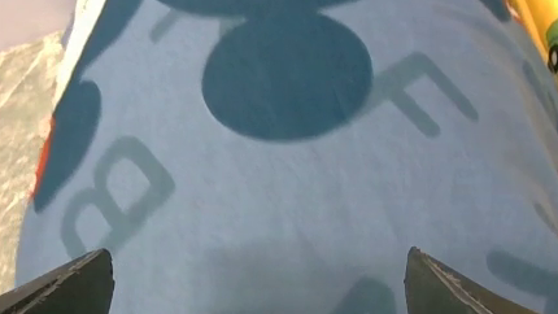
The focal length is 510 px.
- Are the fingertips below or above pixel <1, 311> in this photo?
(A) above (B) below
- A
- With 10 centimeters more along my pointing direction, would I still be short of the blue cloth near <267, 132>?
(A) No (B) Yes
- A
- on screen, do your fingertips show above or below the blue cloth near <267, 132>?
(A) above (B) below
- B
